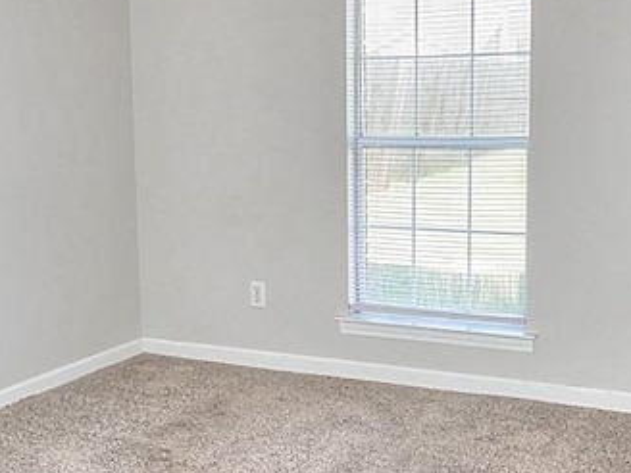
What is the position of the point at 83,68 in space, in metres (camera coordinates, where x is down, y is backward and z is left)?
(-0.72, -4.15, 0.99)

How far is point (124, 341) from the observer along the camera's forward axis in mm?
4501

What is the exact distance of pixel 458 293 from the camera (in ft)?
13.0

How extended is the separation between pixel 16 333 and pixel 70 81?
3.48 ft

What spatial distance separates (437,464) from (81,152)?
79.5 inches

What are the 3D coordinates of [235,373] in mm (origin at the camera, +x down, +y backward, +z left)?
(591, -4241, 344)

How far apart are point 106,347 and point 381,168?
4.84 ft

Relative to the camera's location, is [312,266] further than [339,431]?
Yes

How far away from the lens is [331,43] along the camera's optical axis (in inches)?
157

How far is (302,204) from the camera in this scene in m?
4.17

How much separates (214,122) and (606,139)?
5.46 feet

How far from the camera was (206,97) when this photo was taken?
169 inches

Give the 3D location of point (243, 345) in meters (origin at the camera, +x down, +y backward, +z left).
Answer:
(0.48, -4.38, 0.32)

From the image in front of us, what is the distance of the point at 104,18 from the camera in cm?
425

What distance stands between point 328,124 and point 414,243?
0.61 metres

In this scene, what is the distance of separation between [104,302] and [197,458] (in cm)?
131

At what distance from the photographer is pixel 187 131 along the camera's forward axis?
435 centimetres

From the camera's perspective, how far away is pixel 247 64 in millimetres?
4166

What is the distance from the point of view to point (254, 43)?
4.14 metres

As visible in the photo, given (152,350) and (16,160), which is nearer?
(16,160)

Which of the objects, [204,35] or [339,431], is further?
[204,35]
